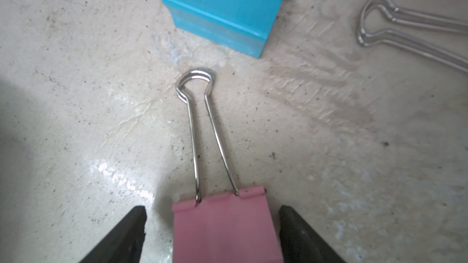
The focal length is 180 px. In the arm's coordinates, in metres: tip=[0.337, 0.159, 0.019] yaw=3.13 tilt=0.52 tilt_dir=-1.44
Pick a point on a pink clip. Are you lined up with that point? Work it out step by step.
Pink clip: at (224, 233)
Going straight down, the gripper lands at: (213, 219)
Gap right in the image ≈ 0.006 m
Gap up in the image ≈ -0.003 m
Image right, in the arm's axes = (cos(yaw), sin(yaw)) = (cos(3.13), sin(3.13)) = (-1.000, 0.012)
Image up, in the arm's axes = (-sin(yaw), cos(yaw)) = (-0.012, -1.000)
Move = gap right × image right + gap up × image up = 0.006 × (-1.000, 0.012) + (-0.003) × (-0.012, -1.000) = (-0.006, 0.003) m
Goal = tip + move = (0.337, 0.159) + (-0.006, 0.003) = (0.331, 0.162) m
Distance to move = √((-0.006)² + 0.003²) = 0.007 m
Lined up (within 0.02 m)? 0.007 < 0.02, so yes
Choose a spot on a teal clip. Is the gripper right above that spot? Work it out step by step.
Teal clip: at (223, 5)
Going straight down, the gripper lands at: (213, 219)
Gap right in the image ≈ 0.005 m
Gap up in the image ≈ 0.096 m
Image right, in the arm's axes = (cos(yaw), sin(yaw)) = (cos(3.13), sin(3.13)) = (-1.000, 0.012)
Image up, in the arm's axes = (-sin(yaw), cos(yaw)) = (-0.012, -1.000)
Move = gap right × image right + gap up × image up = 0.005 × (-1.000, 0.012) + 0.096 × (-0.012, -1.000) = (-0.006, -0.096) m
Goal = tip + move = (0.337, 0.159) + (-0.006, -0.096) = (0.331, 0.063) m
Distance to move = √((-0.006)² + (-0.096)²) = 0.096 m
Lined up (within 0.02 m)? 0.096 ≥ 0.02, so no
